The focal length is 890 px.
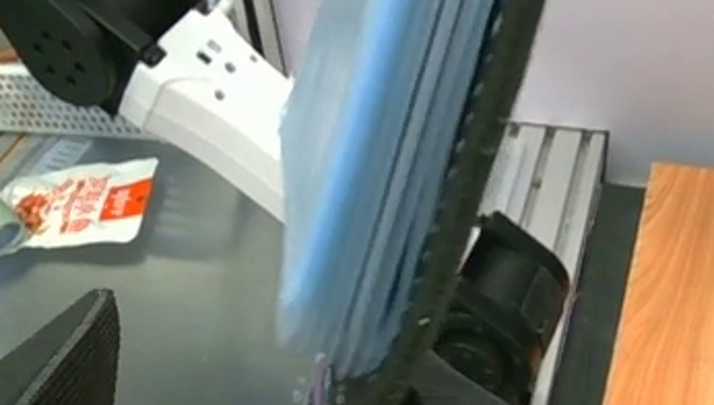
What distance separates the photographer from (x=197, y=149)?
465 millimetres

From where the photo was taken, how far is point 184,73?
439 millimetres

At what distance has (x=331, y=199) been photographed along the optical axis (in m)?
0.087

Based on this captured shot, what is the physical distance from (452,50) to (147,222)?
69.8 cm

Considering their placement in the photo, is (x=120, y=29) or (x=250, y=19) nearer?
(x=120, y=29)

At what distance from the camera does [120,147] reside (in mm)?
828

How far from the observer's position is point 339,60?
8.9 cm

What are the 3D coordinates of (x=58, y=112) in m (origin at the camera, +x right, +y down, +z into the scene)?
(-0.285, -0.086, 0.822)

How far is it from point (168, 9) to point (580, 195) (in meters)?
0.395

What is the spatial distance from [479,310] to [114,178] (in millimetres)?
440

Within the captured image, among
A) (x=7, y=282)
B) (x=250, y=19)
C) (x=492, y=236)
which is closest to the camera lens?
(x=492, y=236)

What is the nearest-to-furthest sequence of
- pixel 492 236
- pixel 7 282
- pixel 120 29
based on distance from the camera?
pixel 120 29, pixel 492 236, pixel 7 282

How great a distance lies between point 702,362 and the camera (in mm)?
590

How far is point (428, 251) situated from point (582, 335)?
1.854 feet

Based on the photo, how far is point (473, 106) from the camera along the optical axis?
3.24 inches

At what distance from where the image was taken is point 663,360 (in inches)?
23.42

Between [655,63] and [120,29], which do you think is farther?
[655,63]

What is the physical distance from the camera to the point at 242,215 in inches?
29.28

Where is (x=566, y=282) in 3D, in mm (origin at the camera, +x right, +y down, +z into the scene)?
(111, 43, 492)

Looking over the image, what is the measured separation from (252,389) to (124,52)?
0.895 feet

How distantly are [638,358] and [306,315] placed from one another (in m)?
0.547

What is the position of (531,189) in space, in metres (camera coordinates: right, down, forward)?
(0.135, -0.011, 0.719)

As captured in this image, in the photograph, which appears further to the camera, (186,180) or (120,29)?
(186,180)
